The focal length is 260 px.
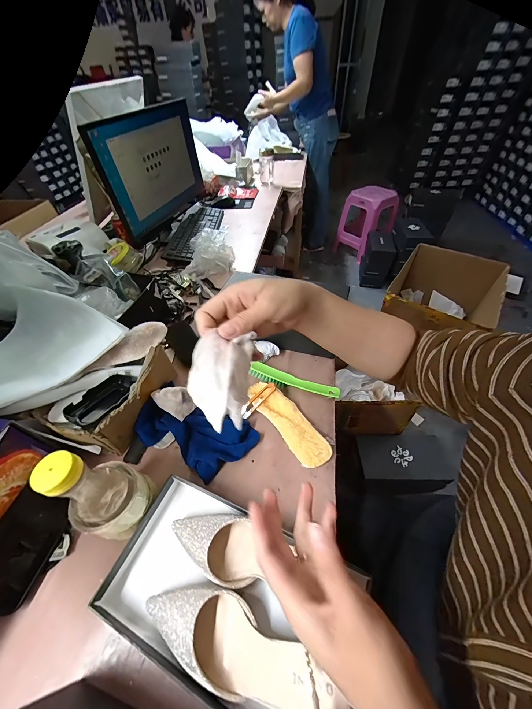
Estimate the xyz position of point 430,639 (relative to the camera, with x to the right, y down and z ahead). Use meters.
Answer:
(0.199, 0.346, 0.310)

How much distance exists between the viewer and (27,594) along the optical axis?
34.0 centimetres

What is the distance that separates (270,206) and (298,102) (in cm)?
89.3

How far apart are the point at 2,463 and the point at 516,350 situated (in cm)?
59.8

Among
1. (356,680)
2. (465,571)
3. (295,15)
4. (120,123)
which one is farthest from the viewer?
(295,15)

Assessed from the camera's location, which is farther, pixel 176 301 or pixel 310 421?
pixel 176 301

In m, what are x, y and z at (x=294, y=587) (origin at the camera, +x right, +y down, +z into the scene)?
(0.020, 0.168, 0.184)

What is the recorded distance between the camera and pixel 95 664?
0.300 metres

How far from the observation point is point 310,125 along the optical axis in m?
1.559

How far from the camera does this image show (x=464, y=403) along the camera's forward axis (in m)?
0.269

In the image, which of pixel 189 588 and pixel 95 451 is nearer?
pixel 189 588

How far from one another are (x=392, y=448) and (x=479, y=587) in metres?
0.790

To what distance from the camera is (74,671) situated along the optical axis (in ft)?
0.967

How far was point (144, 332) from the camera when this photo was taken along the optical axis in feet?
1.555

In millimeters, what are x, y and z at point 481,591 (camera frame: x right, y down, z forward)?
(182, 199, 215)

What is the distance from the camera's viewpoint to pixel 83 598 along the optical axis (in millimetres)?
347

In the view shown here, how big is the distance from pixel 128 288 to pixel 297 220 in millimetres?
1345

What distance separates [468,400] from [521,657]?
0.186m

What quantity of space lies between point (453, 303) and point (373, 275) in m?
0.634

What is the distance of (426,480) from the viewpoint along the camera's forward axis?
0.856 meters

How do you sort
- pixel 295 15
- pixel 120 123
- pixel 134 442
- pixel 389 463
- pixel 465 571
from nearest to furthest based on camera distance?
1. pixel 465 571
2. pixel 134 442
3. pixel 120 123
4. pixel 389 463
5. pixel 295 15

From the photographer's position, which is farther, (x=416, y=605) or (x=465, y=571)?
(x=416, y=605)

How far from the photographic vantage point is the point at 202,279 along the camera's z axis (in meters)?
0.791
